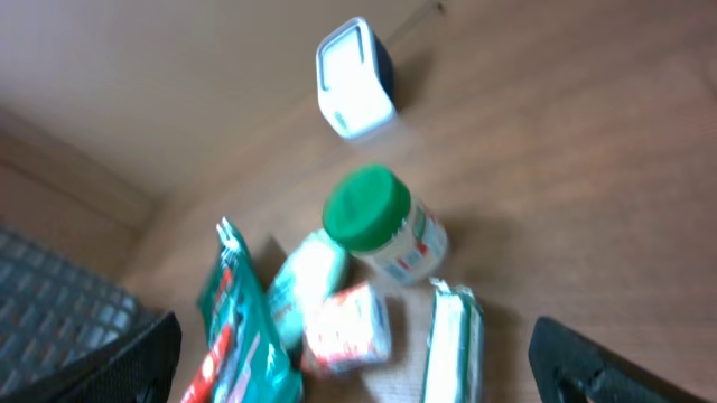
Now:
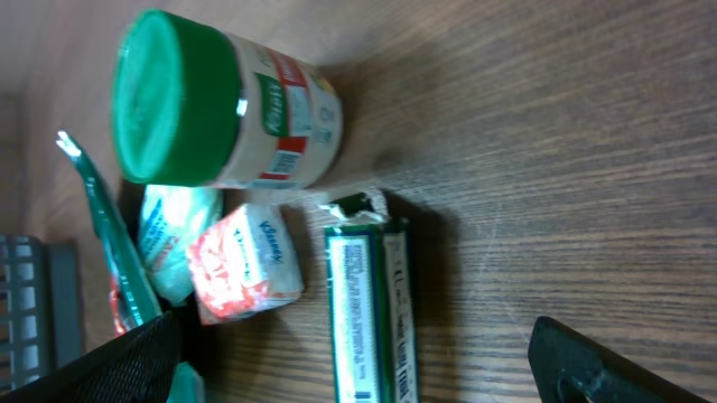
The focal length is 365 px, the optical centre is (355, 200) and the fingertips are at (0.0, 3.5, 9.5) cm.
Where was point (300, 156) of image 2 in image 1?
[421, 257]
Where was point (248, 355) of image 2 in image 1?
out of view
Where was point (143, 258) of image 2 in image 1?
[268, 311]
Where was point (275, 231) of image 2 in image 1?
[381, 308]
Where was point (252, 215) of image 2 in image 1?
[372, 292]
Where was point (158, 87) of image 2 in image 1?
[369, 197]
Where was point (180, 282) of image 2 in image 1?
[292, 334]
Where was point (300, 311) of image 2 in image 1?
[379, 376]
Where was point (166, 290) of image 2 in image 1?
[280, 336]
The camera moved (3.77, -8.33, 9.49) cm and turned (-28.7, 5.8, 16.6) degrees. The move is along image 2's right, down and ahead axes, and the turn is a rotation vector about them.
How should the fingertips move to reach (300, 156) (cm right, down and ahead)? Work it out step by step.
Same point in image 1: (421, 257)
Lens distortion: small
Corrected for the turn = (421, 257) rotated by (28.7, -5.8, -16.6) degrees = (372, 54)
Disparity in y = 54 - 156 = -102 px
Pixels from centre = 54 - 200 = -146 px
Depth = (focal length × move down - pixels from centre × move ahead) / disparity = (365 × (-8.33) - (-146) × 9.49) / (-102) = (-3040.45 - (-1385.54)) / (-102) = -1654.91 / (-102) = 16.2 cm
Right of the camera = (x - centre x) × depth / focal length = (300 - 355) × 16.2 / 365 = -2.4 cm
Down from the camera = (y - centre y) × depth / focal length = (156 - 200) × 16.2 / 365 = -2.0 cm
Offset = (right, down, depth) - fingertips = (-2.4, -2.0, 16.2) - (0.0, 3.5, 9.5) = (-2.4, -5.5, 6.7) cm
If I closed now, would that point be between the fingertips? no
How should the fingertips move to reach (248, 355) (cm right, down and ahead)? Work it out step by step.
Same point in image 1: out of view, so can't triangulate
Depth ≈ 23.8 cm
Right of the camera = (x - centre x) × depth / focal length = (248 - 355) × 23.8 / 365 = -7.0 cm
Down from the camera = (y - centre y) × depth / focal length = (355 - 200) × 23.8 / 365 = 10.1 cm
Offset = (right, down, depth) - fingertips = (-7.0, 10.1, 23.8) - (0.0, 3.5, 9.5) = (-7.0, 6.6, 14.3) cm
If I closed now, would that point be between the fingertips? no
